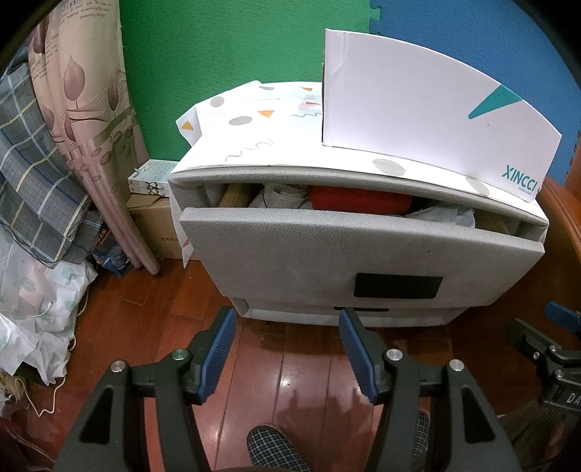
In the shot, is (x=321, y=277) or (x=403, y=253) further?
(x=321, y=277)

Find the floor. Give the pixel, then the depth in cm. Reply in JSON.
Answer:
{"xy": [287, 381], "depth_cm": 46.3}

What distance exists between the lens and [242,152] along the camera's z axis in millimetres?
197

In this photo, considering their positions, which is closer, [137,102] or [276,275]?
[276,275]

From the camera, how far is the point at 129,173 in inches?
20.28

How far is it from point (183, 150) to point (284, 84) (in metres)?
0.375

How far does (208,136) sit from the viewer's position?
23.3cm

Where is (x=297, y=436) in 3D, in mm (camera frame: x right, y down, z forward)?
(25, 429, 377)

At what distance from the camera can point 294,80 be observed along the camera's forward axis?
0.428 m

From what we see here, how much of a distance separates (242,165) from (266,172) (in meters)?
0.024

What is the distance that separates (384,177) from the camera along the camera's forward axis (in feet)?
0.554

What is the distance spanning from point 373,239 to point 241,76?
0.521 metres

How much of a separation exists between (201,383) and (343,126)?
0.212m

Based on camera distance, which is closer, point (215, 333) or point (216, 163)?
point (215, 333)

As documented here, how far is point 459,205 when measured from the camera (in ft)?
0.696

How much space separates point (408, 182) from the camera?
16.7 cm

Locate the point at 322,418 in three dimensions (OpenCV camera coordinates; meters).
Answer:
(0.083, 0.390, 0.402)

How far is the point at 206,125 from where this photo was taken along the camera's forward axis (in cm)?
38.9
